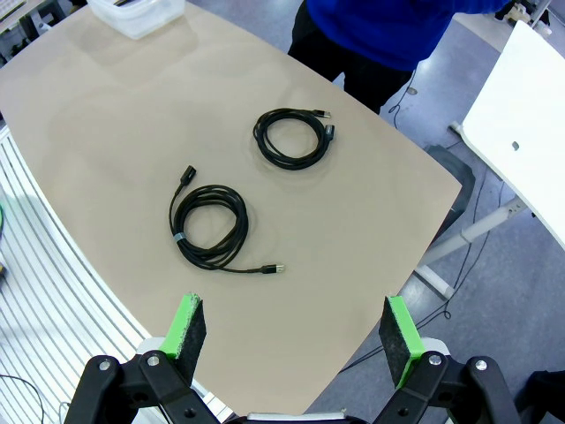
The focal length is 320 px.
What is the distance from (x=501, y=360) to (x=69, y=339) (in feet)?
6.096

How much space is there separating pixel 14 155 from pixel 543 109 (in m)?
1.638

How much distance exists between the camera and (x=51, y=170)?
528mm

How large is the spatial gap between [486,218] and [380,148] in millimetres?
579

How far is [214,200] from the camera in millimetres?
526

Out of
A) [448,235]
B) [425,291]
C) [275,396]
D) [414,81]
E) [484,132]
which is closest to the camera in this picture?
[275,396]

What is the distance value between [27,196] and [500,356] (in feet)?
6.862

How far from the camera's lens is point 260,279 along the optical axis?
0.495 m

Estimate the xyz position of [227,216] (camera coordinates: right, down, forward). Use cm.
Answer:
(-9.2, -0.3, 52.8)

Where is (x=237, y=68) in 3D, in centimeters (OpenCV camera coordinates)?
(-9.9, -33.0, 65.4)

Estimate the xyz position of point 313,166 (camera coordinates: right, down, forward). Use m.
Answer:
(0.056, -0.094, 0.577)

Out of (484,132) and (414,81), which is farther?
(414,81)

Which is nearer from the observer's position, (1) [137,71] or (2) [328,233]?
(2) [328,233]

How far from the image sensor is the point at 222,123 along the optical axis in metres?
0.595

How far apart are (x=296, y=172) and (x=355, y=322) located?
0.906 feet

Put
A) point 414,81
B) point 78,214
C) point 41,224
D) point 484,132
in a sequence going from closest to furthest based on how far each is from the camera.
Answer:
point 78,214 → point 41,224 → point 484,132 → point 414,81

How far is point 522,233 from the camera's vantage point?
159.5 centimetres

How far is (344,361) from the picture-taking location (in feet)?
1.505

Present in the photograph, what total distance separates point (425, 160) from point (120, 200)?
0.594 meters

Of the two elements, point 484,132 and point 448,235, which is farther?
point 448,235

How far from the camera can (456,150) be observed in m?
1.755

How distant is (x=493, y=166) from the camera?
0.664 meters

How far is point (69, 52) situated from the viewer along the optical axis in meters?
0.654
